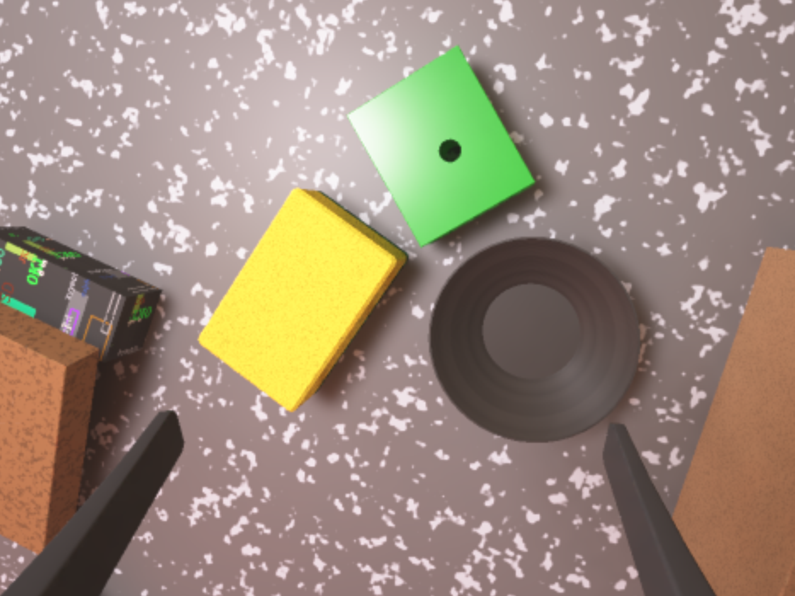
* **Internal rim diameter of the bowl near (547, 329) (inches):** 4.4 inches
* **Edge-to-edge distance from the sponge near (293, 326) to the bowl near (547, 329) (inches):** 1.1 inches
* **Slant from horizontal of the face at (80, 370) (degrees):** 90°
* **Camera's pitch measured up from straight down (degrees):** 16°
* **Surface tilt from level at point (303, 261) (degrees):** 0°
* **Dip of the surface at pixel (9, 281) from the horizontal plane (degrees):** 0°
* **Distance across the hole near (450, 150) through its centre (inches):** 0.5 inches
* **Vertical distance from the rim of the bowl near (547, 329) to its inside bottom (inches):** 0.9 inches
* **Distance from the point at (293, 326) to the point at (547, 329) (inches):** 5.7 inches
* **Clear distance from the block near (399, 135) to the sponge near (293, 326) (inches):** 0.6 inches
